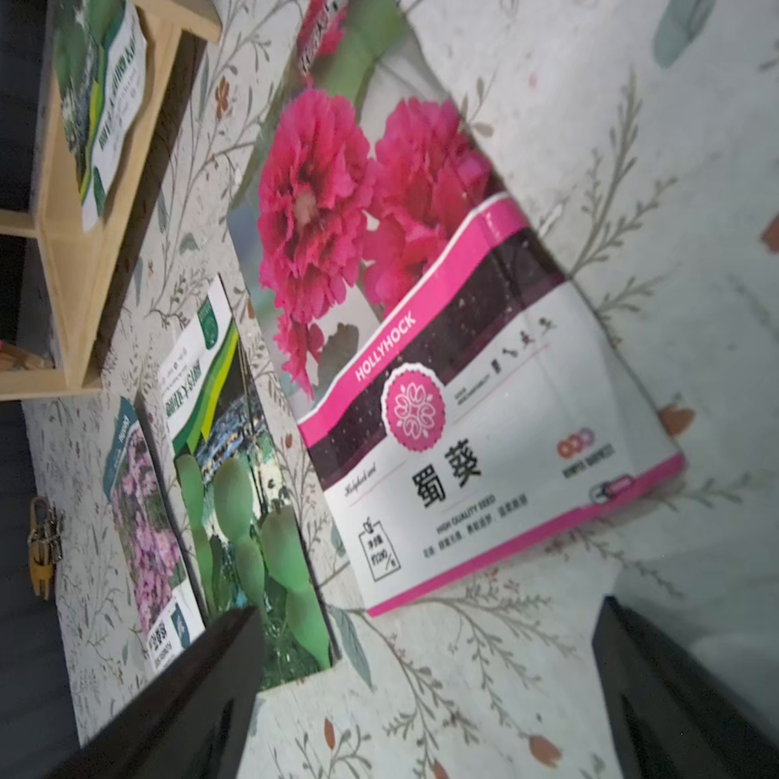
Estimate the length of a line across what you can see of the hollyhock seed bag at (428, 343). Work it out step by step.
Actual span ~ 17.6 cm
Edges: (288, 65), (530, 544)
Span in pixels = sqrt((530 - 288)**2 + (544 - 65)**2) = 537 px
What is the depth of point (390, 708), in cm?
14.9
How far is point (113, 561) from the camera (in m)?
0.38
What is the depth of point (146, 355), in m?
0.30
